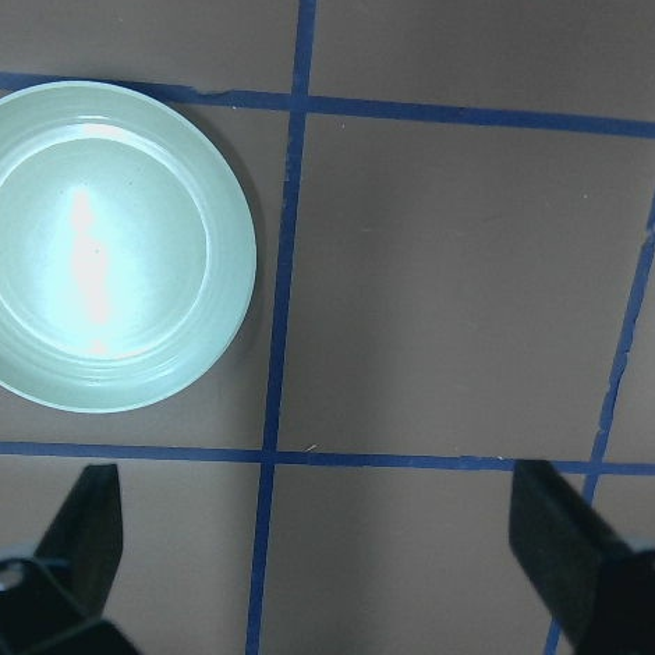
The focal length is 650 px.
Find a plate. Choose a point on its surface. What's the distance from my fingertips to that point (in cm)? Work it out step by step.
Where the fingertips would meet: at (314, 476), depth ≈ 15.9 cm
Plate: at (87, 247), depth ≈ 40.3 cm
Forward = object depth − fingertip depth = 40.3 − 15.9 = 24.4 cm
Right of the fingertips ≈ -12.3 cm
Down from the fingertips ≈ -8.3 cm
Total distance = √(forward² + right² + down²) = √(24.4² + (-12.3)² + (-8.3)²) = 28.6 cm
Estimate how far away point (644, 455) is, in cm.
47.5
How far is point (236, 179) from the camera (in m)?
0.381
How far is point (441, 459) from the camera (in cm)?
46.6
